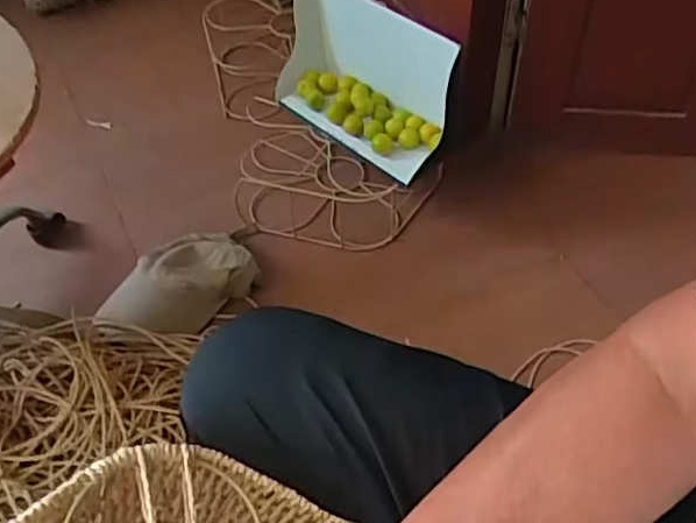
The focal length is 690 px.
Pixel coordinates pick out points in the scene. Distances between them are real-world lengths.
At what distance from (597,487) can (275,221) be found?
2.756 ft

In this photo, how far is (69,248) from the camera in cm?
111.6

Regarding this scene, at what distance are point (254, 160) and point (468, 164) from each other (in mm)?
353

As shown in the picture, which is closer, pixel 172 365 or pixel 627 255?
pixel 172 365

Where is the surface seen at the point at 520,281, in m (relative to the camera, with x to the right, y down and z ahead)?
(0.265, 0.031, 1.050)

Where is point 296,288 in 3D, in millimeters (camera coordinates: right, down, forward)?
(-78, 42, 1059)

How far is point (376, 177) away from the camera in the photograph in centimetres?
118.5

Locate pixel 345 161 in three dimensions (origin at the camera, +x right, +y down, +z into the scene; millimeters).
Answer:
(-4, -172, 1214)

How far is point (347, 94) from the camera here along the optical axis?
1.116 metres

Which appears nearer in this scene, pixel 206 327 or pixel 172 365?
pixel 172 365

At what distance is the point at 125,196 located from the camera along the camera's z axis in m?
1.218

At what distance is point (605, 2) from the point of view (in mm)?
1170

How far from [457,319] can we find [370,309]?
0.135 metres

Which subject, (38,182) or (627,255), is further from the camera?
(38,182)

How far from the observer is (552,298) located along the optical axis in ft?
3.473

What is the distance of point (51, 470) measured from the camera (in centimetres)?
78.7

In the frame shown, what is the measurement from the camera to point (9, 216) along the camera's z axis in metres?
1.070

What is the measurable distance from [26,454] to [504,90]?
94.0 cm

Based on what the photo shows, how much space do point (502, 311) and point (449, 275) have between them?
99 mm

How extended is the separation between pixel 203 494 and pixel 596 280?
783 millimetres

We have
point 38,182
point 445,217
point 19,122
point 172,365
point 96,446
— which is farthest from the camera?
point 38,182

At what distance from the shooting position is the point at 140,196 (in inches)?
47.62

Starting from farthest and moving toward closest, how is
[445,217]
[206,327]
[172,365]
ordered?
1. [445,217]
2. [206,327]
3. [172,365]
